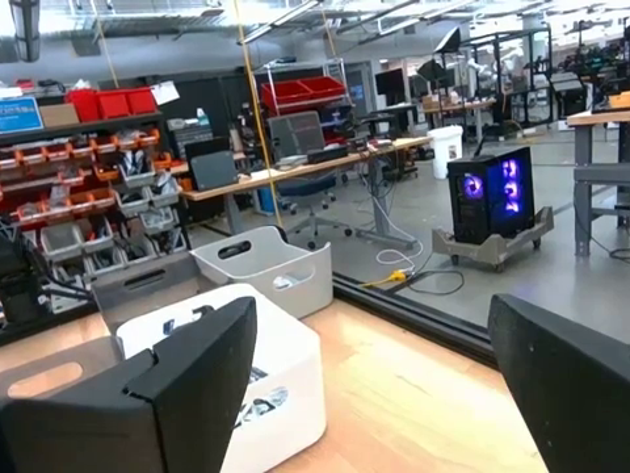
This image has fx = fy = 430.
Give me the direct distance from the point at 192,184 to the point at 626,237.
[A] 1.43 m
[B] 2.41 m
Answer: B
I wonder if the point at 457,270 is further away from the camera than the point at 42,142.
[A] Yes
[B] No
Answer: A
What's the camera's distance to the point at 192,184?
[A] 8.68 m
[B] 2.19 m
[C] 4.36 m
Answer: B
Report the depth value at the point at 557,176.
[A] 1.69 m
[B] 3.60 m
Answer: B
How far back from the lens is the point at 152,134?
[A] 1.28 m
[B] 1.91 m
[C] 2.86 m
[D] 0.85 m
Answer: B
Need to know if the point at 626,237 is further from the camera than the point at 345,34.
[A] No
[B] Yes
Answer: A
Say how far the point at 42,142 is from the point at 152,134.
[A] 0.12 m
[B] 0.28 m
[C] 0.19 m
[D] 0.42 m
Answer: D
